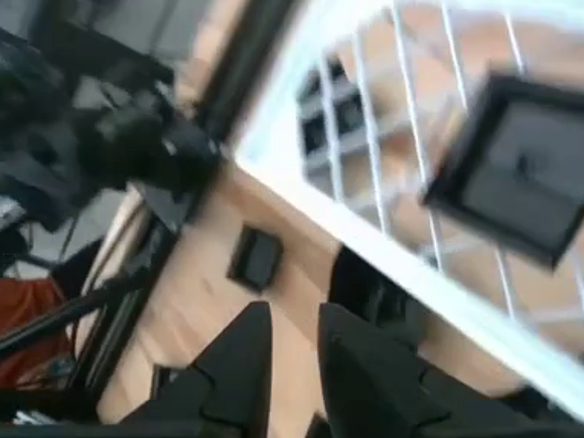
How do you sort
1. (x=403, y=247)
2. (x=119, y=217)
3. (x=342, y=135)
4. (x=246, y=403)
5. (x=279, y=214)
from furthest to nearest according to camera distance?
(x=119, y=217) > (x=279, y=214) > (x=342, y=135) > (x=403, y=247) > (x=246, y=403)

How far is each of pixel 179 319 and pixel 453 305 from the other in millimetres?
427

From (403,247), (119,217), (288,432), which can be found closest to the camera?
(403,247)

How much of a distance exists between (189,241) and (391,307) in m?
0.302

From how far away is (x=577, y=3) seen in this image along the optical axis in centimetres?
21.8

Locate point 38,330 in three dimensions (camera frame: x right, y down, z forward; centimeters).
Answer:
(-31.6, 13.9, 58.5)

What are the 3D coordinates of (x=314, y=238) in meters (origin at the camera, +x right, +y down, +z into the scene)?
(0.021, 0.020, 0.485)

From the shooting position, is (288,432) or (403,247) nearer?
(403,247)

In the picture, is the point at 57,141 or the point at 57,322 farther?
the point at 57,322

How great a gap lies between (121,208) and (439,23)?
0.570 m

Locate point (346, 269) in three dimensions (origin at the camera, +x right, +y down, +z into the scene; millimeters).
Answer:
(46, 44, 429)

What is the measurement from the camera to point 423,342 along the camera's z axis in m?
0.378

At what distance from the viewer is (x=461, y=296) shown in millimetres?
225

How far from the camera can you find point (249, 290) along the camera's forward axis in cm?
50.6

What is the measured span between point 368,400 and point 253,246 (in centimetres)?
44.6

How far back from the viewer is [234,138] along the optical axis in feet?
1.964

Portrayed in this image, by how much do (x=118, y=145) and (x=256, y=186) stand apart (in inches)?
7.95

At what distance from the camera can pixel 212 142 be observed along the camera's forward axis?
0.599 m

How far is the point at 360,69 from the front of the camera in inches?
11.96

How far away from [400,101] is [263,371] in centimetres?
23.3

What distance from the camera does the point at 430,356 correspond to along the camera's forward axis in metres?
0.376

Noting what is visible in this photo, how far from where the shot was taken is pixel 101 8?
282.4cm

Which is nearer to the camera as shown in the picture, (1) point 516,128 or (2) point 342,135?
(1) point 516,128
